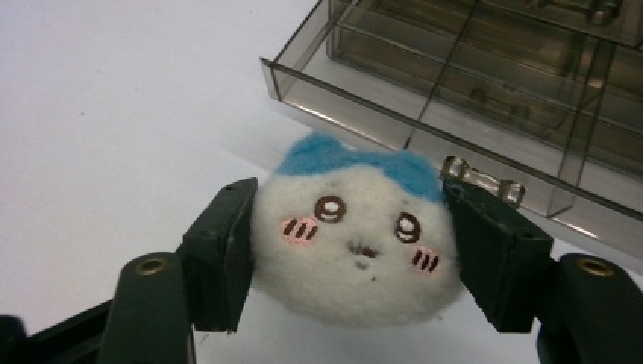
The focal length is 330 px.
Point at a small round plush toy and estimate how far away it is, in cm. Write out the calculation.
Pixel: (355, 254)
Edges: (254, 214), (455, 254)
Size in the image = √((455 − 254)² + (254 − 214)²) = 205 px
Physical size ≈ 5.3 cm
Distance = focal length × physical size ÷ size in the image = 330 × 5.3 ÷ 205 = 8.5 cm
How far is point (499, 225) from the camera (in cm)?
7.2
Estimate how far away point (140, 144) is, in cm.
20.7
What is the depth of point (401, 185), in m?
0.088
